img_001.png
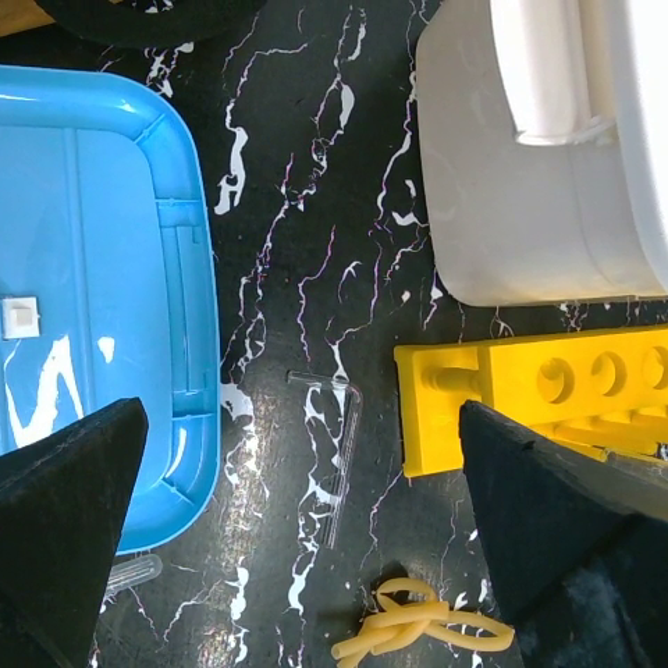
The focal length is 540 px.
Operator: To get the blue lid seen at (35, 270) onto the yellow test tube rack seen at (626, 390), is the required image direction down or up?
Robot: Down.
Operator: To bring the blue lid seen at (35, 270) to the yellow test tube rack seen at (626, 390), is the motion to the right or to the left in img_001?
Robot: Right.
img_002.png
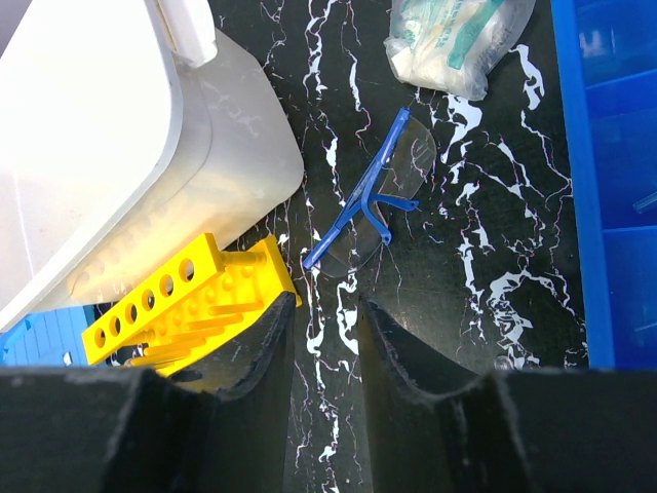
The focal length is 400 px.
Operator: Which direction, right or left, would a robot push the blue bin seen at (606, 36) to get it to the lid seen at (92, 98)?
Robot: Left.
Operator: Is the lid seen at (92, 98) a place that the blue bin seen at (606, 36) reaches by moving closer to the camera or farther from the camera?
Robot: Farther.
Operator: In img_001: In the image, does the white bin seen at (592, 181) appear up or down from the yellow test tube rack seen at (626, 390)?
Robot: Up.
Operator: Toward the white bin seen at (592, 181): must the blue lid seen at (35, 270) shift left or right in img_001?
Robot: Right.
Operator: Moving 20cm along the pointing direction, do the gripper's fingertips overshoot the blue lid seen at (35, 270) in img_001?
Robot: Yes.
